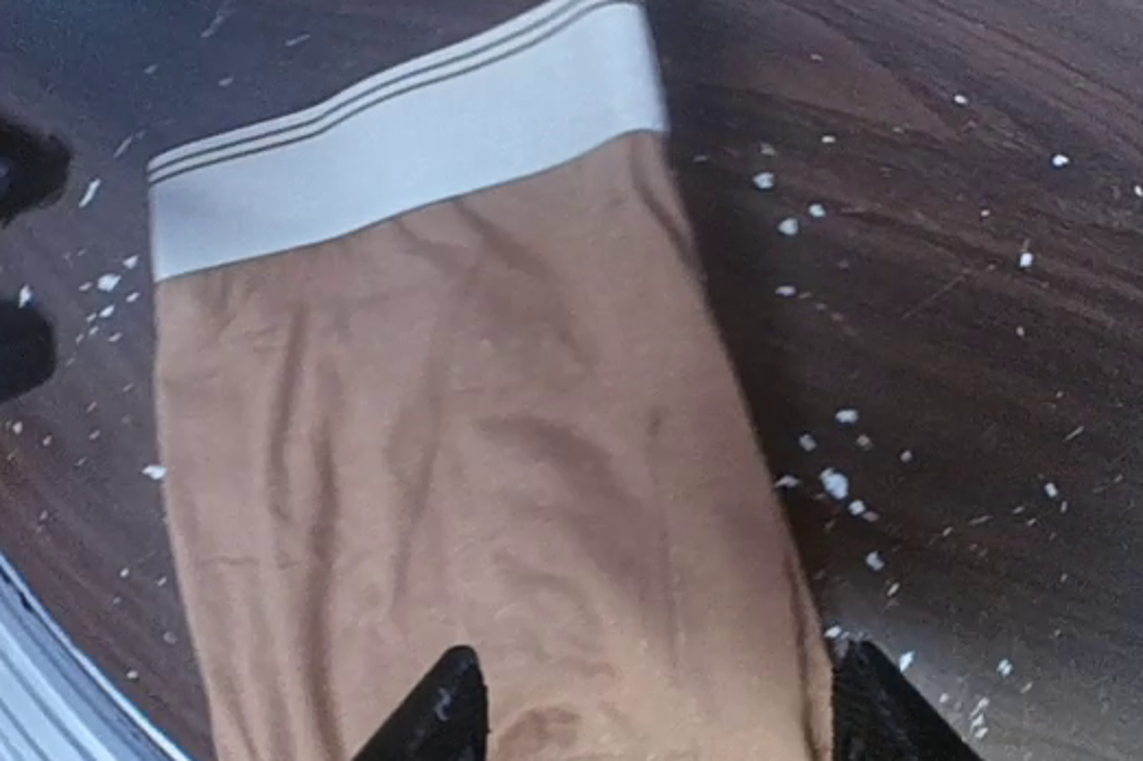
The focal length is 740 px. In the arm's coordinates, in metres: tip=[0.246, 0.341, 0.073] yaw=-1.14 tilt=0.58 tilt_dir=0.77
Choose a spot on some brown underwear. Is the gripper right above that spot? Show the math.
Brown underwear: pixel (451, 412)
Where the gripper would land: (717, 579)
Error right in the picture ≈ -0.062 m
Error up in the picture ≈ 0.036 m
Picture right, in the arm's axes = (cos(yaw), sin(yaw)) = (cos(-1.14), sin(-1.14)) = (0.418, -0.909)
Picture up, in the arm's axes = (-sin(yaw), cos(yaw)) = (0.909, 0.418)
Move = error right × picture right + error up × picture up = -0.062 × (0.418, -0.909) + 0.036 × (0.909, 0.418) = (0.007, 0.071) m
Target = tip + move = (0.246, 0.341) + (0.007, 0.071) = (0.253, 0.412) m
Length of the move = √(0.007² + 0.071²) = 0.071 m
Lined up (within 0.02 m)? 0.071 ≥ 0.02, so no
